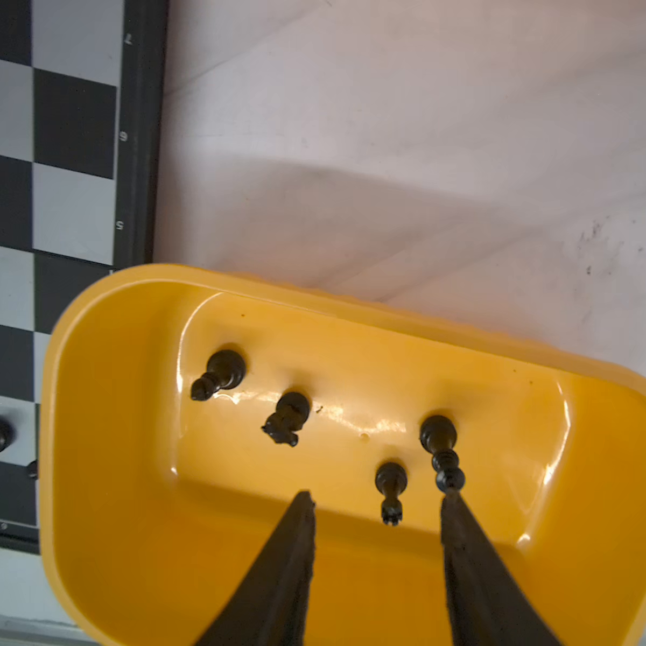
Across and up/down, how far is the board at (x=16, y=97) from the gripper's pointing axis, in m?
Move the gripper 0.148m to the left and 0.092m up.
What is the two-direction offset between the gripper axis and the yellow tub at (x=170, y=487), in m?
Go 0.113m to the left and 0.091m down.
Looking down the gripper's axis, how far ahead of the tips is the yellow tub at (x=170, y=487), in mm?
78mm or so.
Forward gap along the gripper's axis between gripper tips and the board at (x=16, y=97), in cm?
About 11.2cm.
